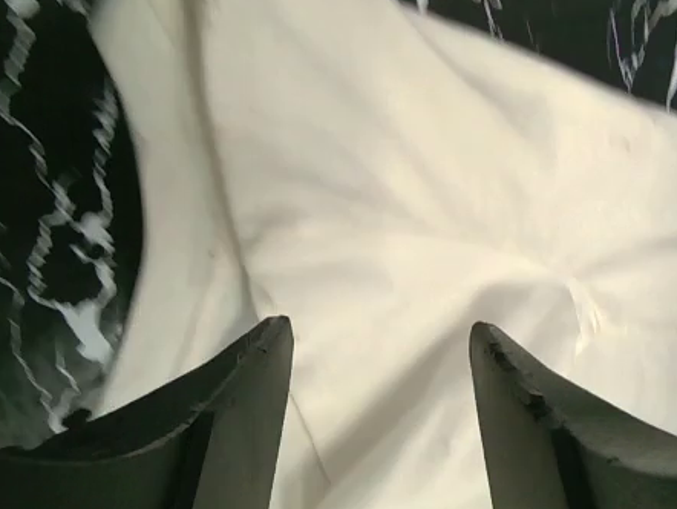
(1) Find the distance between the surface at [596, 494] and the camera. I need it in metres. Digits only.
Solution: 0.060
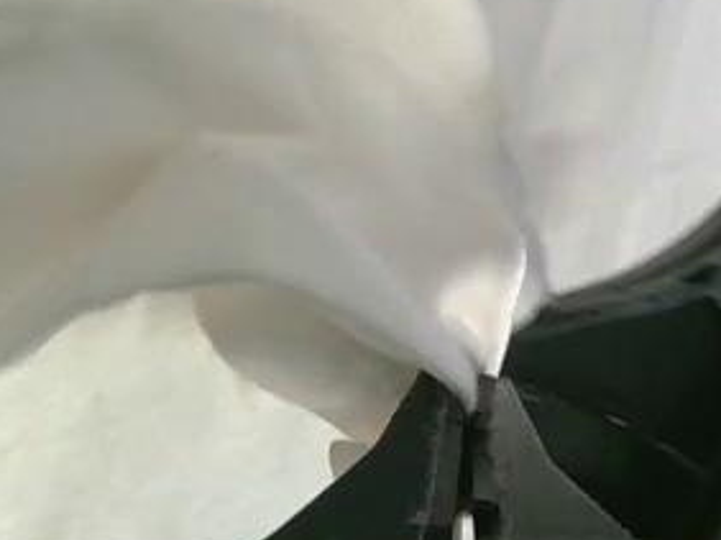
(2) Find the distance between the surface at [93, 287] and the camera. I need it in metres. Digits only.
Solution: 0.165
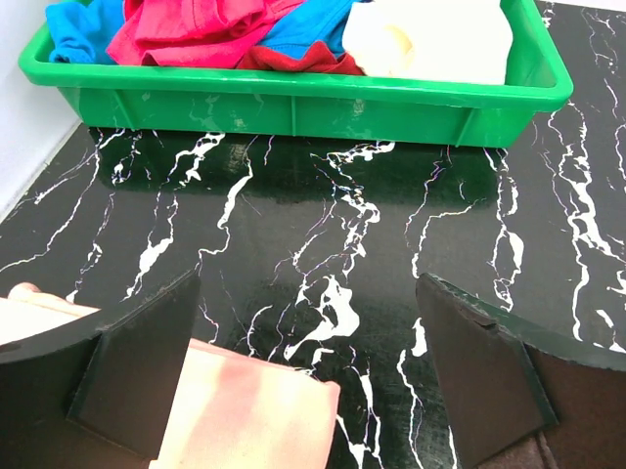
(3) Find the distance between the surface at [171, 222] and the camera. I need it in metres. Digits only.
Solution: 0.264
